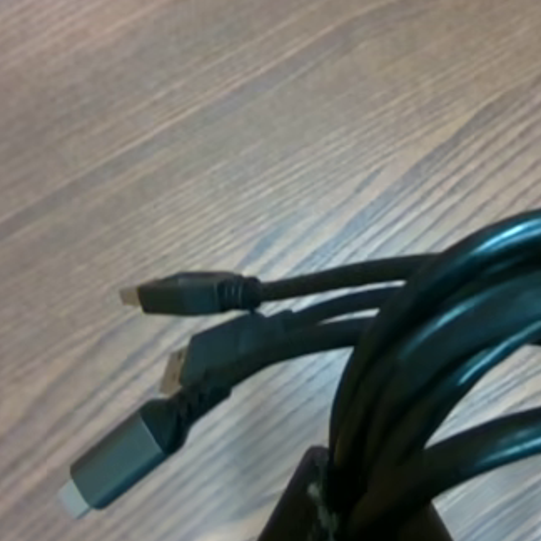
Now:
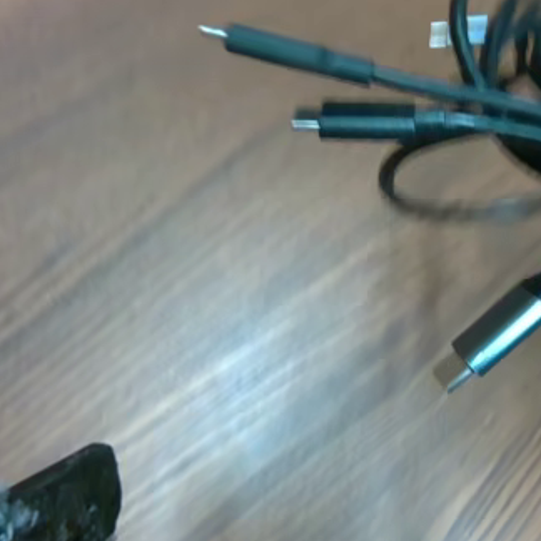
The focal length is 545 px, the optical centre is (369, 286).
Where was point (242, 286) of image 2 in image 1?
hidden
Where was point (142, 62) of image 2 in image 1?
[359, 22]
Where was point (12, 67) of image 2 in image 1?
[223, 27]
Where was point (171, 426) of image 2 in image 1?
hidden
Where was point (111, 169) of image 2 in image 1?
[326, 143]
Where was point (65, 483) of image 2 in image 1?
on the gripper
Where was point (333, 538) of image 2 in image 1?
out of view
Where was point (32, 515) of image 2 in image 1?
on the gripper
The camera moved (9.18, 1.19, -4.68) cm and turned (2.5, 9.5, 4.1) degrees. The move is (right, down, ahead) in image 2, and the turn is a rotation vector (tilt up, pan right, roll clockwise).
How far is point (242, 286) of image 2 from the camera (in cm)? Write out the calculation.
In image 1: hidden, so can't triangulate
Depth ≈ 36.0 cm
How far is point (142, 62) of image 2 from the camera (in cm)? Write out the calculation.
In image 1: (359, 22)
Lens distortion: small
With the camera's turn undone = (359, 22) rotated by (-2.5, -9.5, -4.1) degrees = (250, 51)
Shift in x = 250 - 142 = 108 px
Pixels from centre = 250 - 369 = -119 px
Depth = (focal length × move right - pixels from centre × move ahead) / shift = (545 × 9.18 - (-119) × (-4.68)) / 108 = (5003.1 - 556.92) / 108 = 4446.18 / 108 = 41.2 cm
